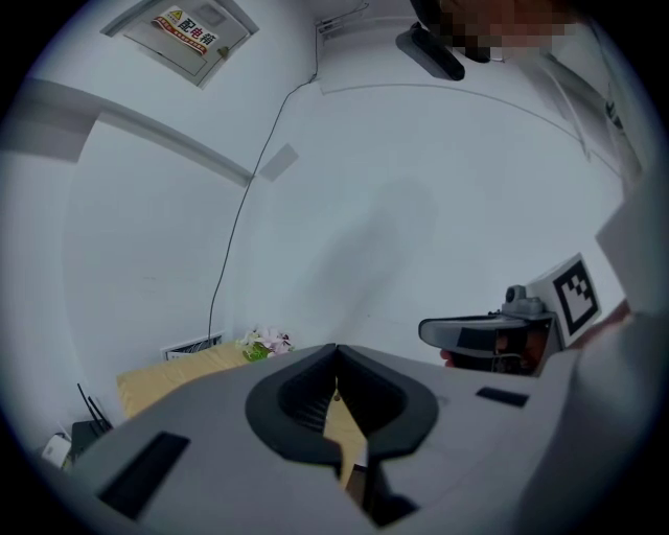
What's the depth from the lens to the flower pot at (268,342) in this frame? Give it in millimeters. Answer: Around 416mm.
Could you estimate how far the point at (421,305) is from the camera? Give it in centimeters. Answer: 50.7cm or so.
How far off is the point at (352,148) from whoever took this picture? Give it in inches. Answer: Looks like 24.2in.
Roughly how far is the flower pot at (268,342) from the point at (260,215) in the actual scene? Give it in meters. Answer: The distance is about 0.621m.
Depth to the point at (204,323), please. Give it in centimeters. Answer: Looks like 59.2cm.
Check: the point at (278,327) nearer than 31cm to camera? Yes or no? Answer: no
